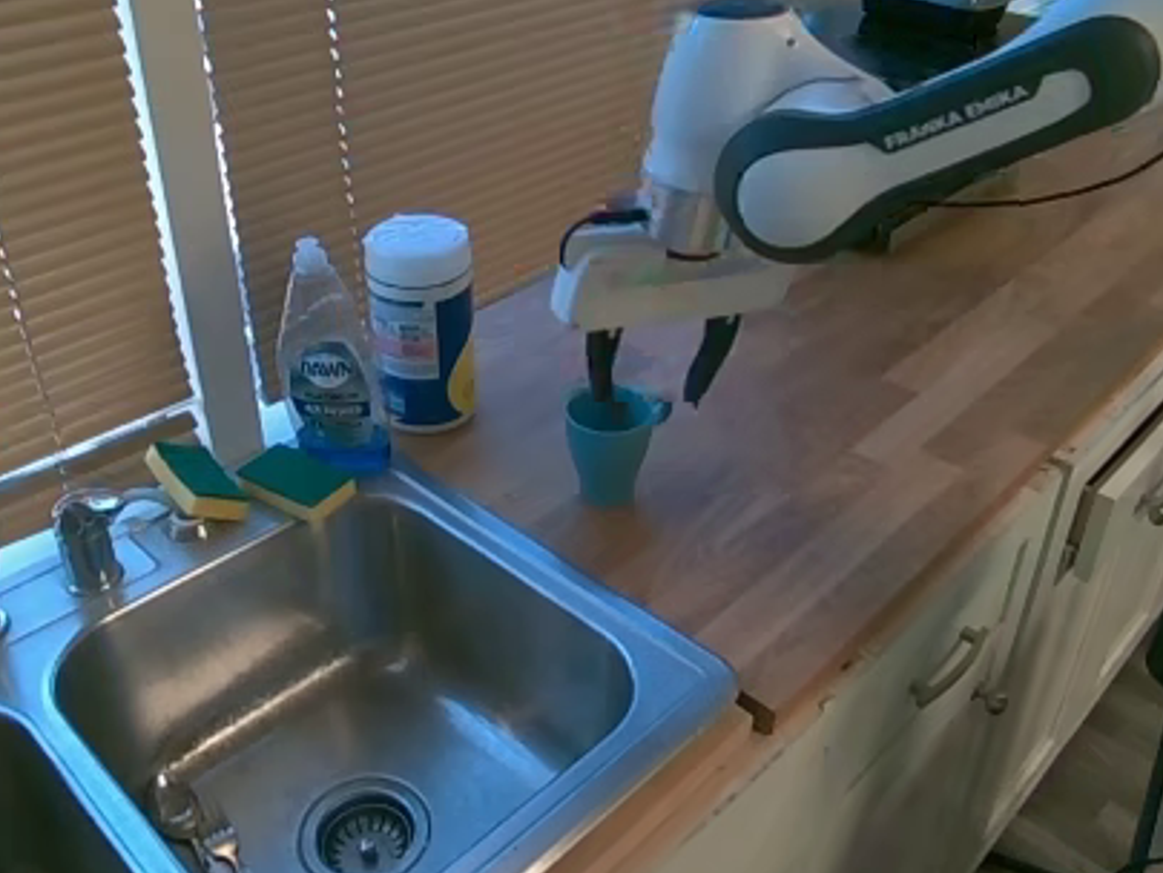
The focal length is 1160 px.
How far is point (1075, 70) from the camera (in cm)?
64.0
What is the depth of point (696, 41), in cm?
79.2
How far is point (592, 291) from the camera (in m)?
0.887
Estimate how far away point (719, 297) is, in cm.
93.3
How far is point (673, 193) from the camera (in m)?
0.847
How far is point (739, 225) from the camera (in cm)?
74.3
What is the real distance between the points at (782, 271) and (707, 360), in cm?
10.0
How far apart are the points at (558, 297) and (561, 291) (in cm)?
0.7
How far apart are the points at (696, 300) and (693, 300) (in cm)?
0.3
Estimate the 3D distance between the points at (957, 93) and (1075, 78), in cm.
6.1
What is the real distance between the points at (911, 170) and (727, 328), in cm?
29.5
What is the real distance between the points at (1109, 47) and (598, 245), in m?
0.361
